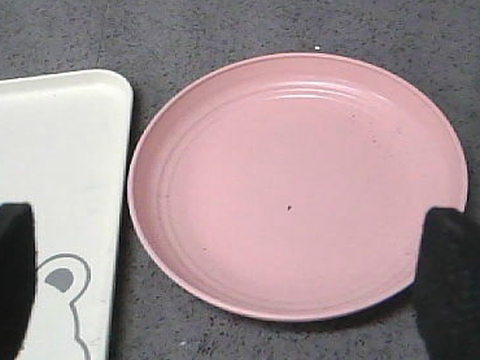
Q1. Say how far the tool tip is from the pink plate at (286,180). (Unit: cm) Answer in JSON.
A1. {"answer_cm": 28.9}

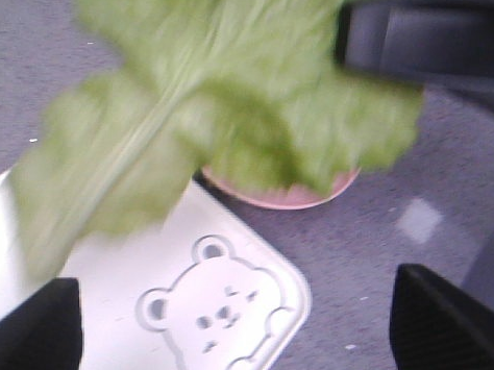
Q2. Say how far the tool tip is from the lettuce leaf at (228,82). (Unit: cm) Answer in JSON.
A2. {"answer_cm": 8.8}

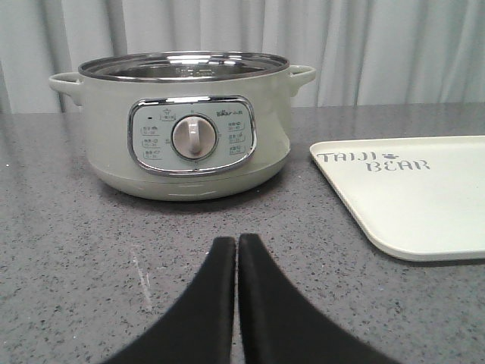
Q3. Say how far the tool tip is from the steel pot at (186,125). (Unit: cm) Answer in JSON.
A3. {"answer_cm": 22.8}

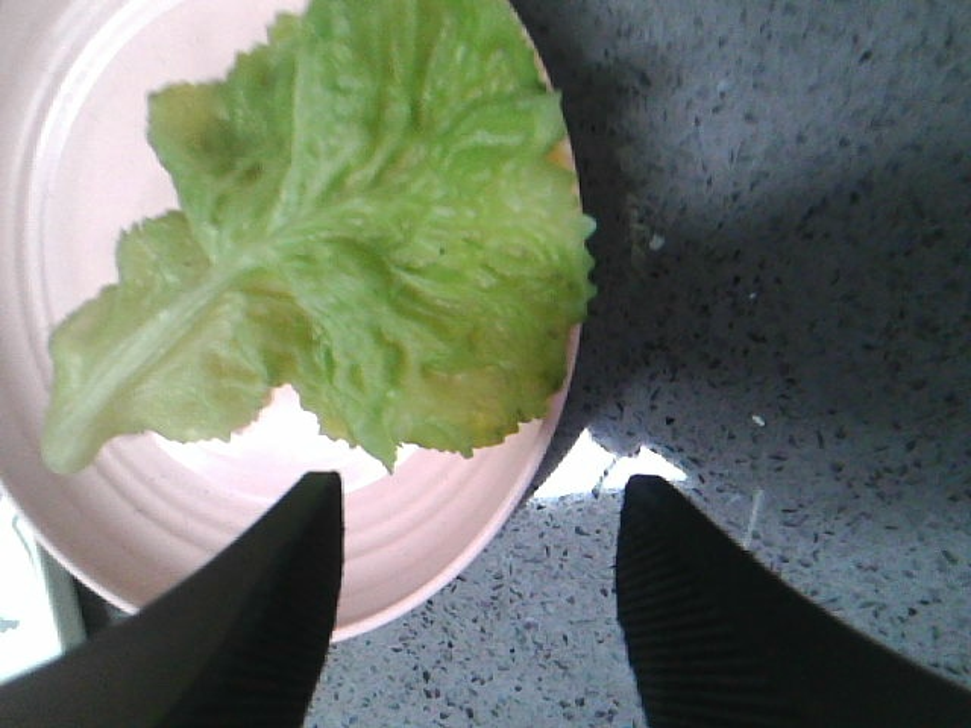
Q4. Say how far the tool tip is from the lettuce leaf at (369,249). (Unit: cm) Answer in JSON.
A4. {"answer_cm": 7.8}

